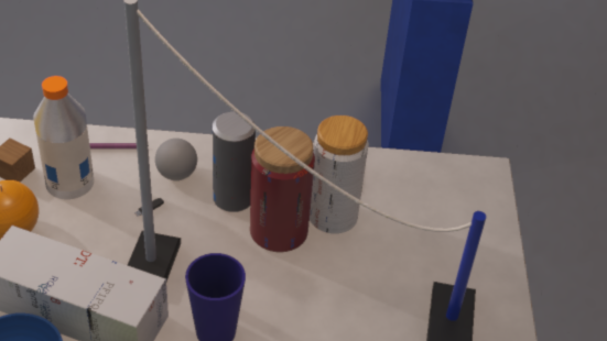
1. depth from camera for the cup near <215, 283>
Give it in inches. Return JSON.
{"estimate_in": 41.7}
2. Quick sanity check: the box near <75, 292> more than 25 inches out from the camera? Return JSON.
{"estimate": true}
3. Depth estimate for pixel <292, 254>, please. Give it in inches. Return JSON.
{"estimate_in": 46.2}
